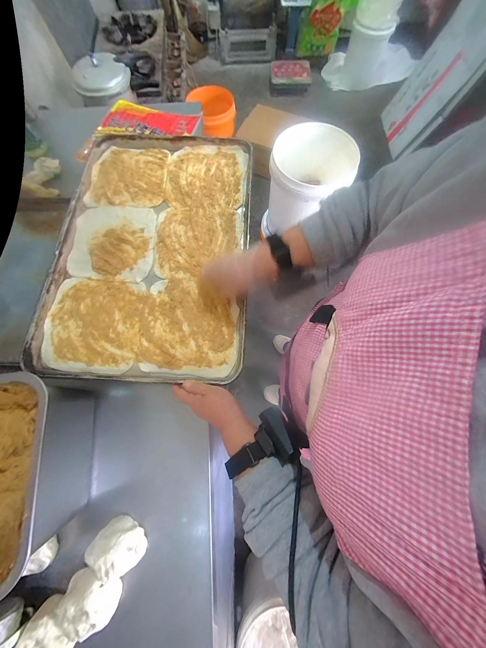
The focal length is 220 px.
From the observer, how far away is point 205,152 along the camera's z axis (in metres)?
0.57

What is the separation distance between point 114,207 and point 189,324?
1.115 feet

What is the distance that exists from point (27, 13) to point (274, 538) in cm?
211.3

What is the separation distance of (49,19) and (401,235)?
202.5cm

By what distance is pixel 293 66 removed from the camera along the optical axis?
191.2 cm

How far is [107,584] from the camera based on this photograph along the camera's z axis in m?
0.35

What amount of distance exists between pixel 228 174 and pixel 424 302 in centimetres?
56.4

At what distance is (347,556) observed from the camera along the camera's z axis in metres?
0.18

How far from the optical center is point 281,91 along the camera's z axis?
1938mm

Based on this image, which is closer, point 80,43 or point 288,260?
point 288,260

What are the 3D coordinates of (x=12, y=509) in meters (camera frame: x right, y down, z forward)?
(-0.344, 0.276, 0.330)

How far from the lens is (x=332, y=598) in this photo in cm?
19.0

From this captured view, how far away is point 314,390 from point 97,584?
0.48m

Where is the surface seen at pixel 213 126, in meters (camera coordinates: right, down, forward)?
(-0.190, -1.286, 1.441)

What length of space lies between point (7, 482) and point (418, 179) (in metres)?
0.66

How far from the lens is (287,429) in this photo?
0.31 metres

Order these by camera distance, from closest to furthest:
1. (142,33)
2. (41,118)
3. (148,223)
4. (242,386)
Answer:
1. (148,223)
2. (41,118)
3. (242,386)
4. (142,33)

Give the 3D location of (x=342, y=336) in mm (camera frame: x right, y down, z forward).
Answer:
(96, 12, 215)

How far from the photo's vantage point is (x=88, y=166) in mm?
548

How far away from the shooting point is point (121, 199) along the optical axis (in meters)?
0.53

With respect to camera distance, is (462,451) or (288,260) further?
(288,260)

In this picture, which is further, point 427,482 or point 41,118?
point 41,118

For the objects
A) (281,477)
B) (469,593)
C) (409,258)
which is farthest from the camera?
(281,477)
